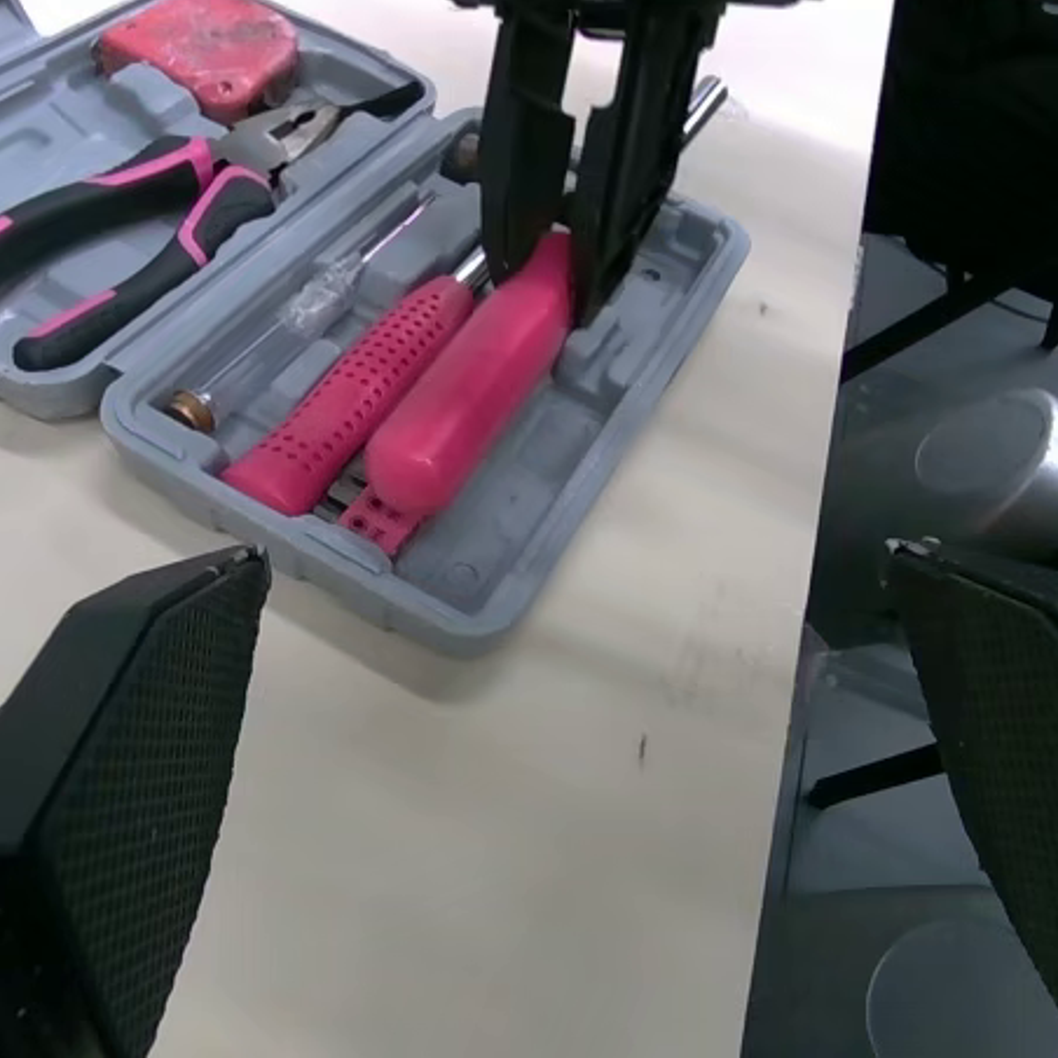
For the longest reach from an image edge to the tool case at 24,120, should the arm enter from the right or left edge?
right
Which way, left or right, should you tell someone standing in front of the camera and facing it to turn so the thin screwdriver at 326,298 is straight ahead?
right
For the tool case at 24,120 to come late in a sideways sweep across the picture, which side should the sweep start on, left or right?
right
